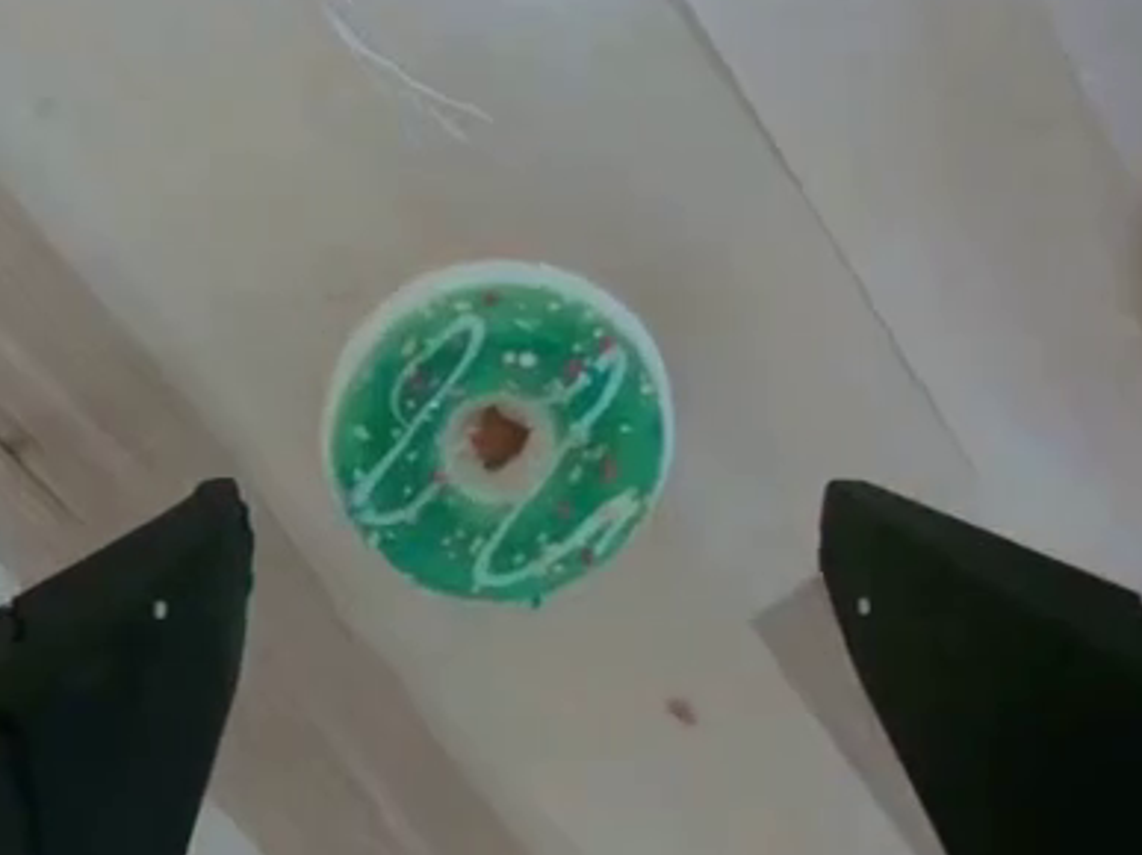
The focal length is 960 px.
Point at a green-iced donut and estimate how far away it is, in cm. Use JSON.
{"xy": [500, 337], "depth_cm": 12.1}
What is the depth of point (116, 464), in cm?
14.7
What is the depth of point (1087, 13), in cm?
14.1
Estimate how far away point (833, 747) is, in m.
0.163
